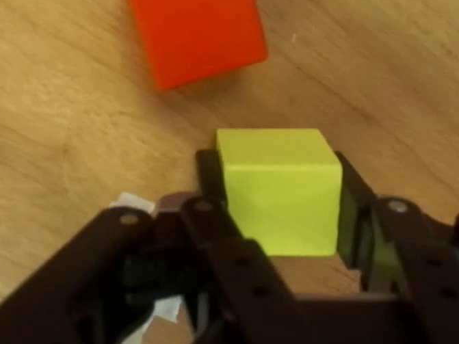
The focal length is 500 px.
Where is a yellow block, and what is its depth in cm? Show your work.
Position in the image: (284, 211)
Endpoints: (279, 128), (279, 256)
Apparent span = 256 - 128 = 128 px
Actual span ≈ 4.1 cm
Distance = focal length × actual span / apparent span = 500 × 4.1 / 128 = 16.0 cm
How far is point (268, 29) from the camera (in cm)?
16.6
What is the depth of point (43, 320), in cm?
8.7
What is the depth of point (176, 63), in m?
0.136
